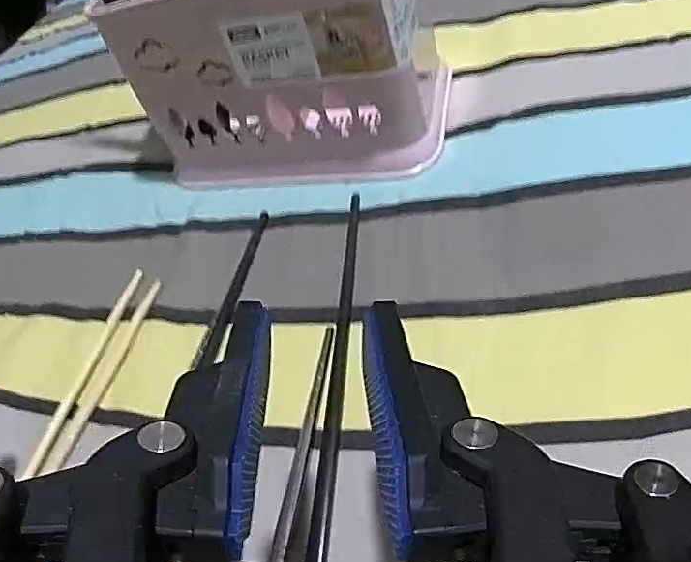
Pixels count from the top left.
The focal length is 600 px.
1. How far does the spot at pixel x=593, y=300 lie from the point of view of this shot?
roughly 20.2 cm
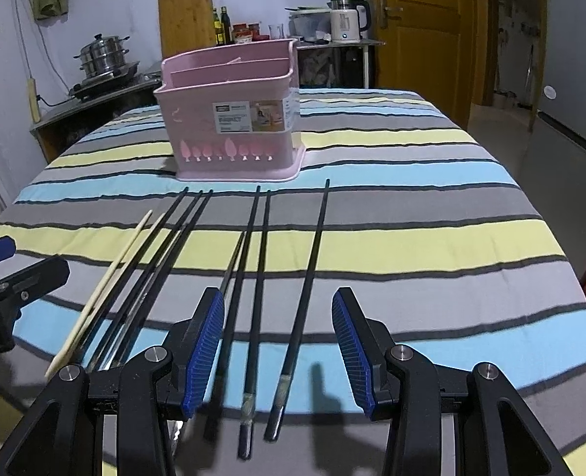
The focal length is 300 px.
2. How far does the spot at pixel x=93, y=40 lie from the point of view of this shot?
roughly 117.3 cm
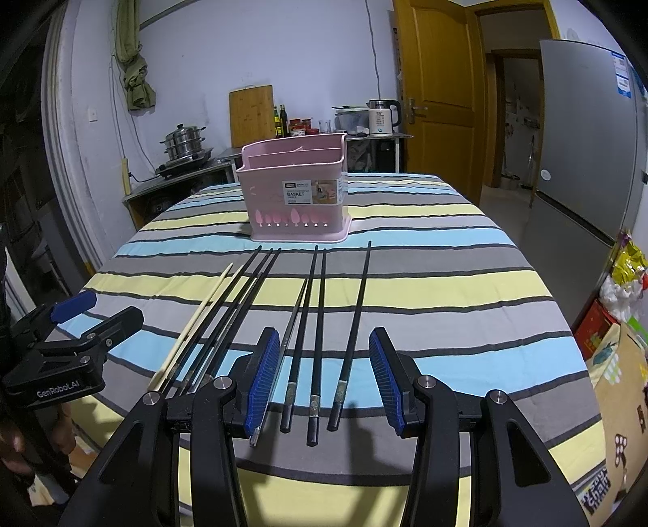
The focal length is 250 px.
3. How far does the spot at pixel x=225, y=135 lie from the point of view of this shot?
roughly 150.2 cm
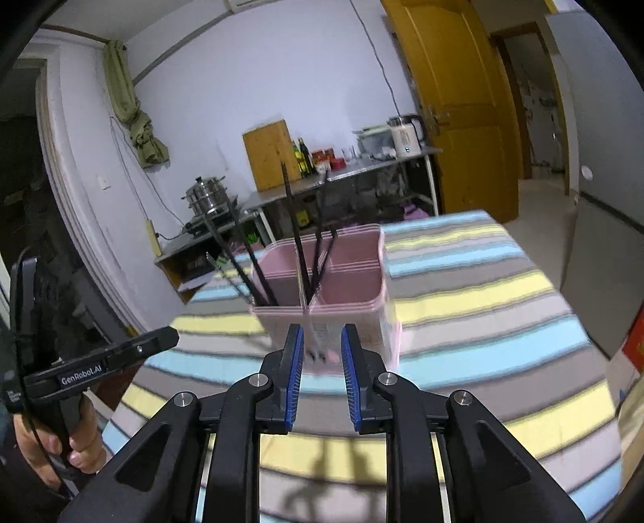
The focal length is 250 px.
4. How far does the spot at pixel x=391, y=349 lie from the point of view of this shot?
roughly 25.0 cm
